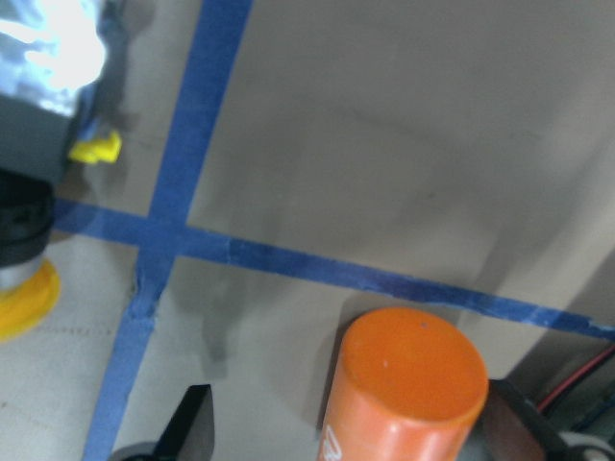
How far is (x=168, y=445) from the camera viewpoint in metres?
0.11

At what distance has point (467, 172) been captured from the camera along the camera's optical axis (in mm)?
133

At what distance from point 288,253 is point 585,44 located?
10.0 centimetres

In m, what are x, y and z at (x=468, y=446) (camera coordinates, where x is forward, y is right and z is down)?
(0.215, 0.076, 0.103)

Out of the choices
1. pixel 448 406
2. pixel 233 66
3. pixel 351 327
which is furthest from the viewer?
pixel 351 327

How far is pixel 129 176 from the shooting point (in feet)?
0.37

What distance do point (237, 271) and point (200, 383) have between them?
0.05 meters

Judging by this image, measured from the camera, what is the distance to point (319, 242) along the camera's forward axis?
137 mm

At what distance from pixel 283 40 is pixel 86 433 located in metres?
0.15

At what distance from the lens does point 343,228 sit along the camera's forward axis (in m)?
0.14

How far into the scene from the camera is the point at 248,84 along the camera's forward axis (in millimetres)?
106

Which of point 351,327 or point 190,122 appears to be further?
point 351,327

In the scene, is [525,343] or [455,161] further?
[525,343]

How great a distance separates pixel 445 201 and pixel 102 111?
98 mm

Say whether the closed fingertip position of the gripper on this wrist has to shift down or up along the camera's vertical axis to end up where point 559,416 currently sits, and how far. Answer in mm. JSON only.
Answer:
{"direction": "down", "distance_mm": 32}

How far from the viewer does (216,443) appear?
18.3 centimetres

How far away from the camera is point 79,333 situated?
137 mm

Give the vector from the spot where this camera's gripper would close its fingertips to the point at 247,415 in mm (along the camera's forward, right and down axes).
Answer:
(17, -37, 15)

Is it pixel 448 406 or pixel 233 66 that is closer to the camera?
pixel 233 66

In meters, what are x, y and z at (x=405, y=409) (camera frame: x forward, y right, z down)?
(0.124, 0.027, 0.050)

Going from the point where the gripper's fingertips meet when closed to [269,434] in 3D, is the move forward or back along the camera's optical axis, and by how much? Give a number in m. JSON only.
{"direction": "forward", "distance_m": 0.028}

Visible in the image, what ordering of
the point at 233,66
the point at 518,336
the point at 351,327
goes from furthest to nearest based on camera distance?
the point at 518,336 → the point at 351,327 → the point at 233,66

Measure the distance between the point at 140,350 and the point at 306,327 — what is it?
55mm

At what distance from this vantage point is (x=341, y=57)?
107 millimetres

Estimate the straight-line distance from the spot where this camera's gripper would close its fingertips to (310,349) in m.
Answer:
0.02

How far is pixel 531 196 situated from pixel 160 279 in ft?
0.39

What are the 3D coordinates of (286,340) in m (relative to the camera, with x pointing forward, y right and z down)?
(0.158, -0.008, 0.038)
